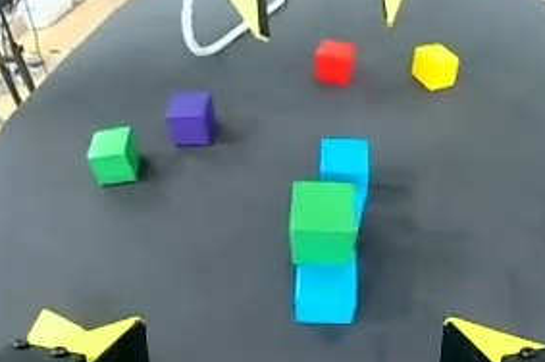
- Sweeping your eyes across this photo in one direction, from which side, left or right, should you start so that the blue cube at (324,297) is seen before the purple cube at (191,108)?
- right
- To push the purple cube at (191,108) toward the blue cube at (324,297), which side of the purple cube at (191,108) does my hand go on, right or left, from the camera's view?
- left
- In a nearest-first ordering of the green cube at (324,205) and the red cube at (337,56) by distance from the camera, would placing the red cube at (337,56) first be correct or wrong?
- wrong
- A curtain is raised over the photo from its bottom edge. Which of the blue cube at (324,297) or the green cube at (324,205) gets covered first?
- the blue cube
- Would the purple cube at (191,108) take up more of the picture if it were relocated to the blue cube at (324,297)'s position?
- yes
- Which sits closer to the frame's left border: the red cube at (337,56) or the yellow cube at (436,66)?
- the red cube
